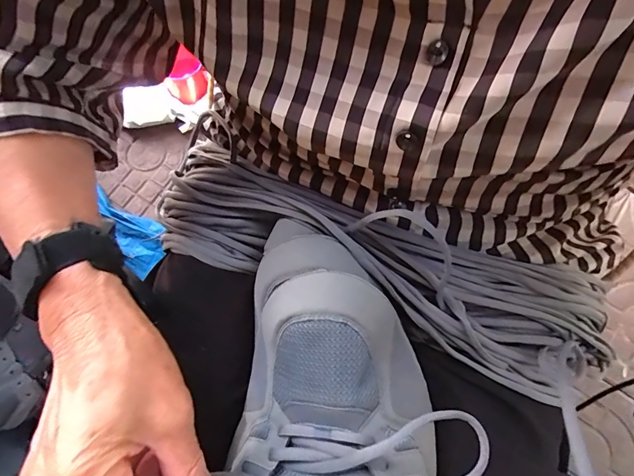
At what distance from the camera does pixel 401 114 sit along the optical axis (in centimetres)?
19.4

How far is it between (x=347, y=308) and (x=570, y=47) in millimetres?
159

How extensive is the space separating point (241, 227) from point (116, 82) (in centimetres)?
13.7

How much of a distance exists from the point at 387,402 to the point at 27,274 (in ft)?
0.712

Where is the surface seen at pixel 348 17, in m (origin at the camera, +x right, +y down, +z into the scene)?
(0.016, -0.114, 0.198)

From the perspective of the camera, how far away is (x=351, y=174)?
26.2 cm

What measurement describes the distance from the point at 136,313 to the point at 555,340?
0.291 m

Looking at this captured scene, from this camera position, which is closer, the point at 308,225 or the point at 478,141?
the point at 478,141

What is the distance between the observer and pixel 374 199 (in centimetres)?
27.5

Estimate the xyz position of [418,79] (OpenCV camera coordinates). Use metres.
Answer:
(0.051, -0.079, 0.191)

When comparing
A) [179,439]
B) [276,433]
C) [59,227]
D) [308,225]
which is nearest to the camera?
[179,439]

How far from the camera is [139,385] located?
186 millimetres

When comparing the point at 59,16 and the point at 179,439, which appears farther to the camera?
the point at 59,16

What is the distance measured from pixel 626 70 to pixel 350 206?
16.4cm

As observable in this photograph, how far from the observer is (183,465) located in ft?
0.640

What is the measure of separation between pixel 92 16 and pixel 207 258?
17.7cm

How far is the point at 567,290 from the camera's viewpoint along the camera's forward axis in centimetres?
29.6

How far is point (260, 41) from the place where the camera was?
217 millimetres

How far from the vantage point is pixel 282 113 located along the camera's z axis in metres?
0.219

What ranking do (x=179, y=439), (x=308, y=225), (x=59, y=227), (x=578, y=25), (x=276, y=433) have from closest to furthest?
1. (x=578, y=25)
2. (x=179, y=439)
3. (x=59, y=227)
4. (x=276, y=433)
5. (x=308, y=225)

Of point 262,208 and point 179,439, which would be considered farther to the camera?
point 262,208

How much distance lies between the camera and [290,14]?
20.5 centimetres

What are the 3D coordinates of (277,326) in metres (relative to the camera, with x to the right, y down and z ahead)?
(-0.025, 0.055, 0.237)
